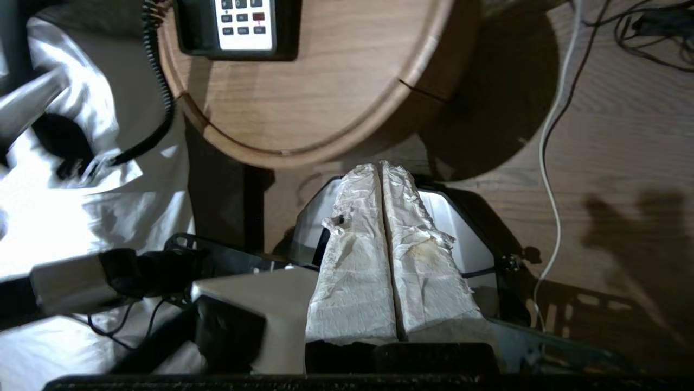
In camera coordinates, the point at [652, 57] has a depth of 66.7 cm.
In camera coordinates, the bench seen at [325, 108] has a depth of 35.5 cm.
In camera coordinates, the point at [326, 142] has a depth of 36.2 cm.
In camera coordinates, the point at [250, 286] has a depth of 39.7 cm.
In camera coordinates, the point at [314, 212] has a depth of 76.9 cm.
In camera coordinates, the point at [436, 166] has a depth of 89.5 cm.
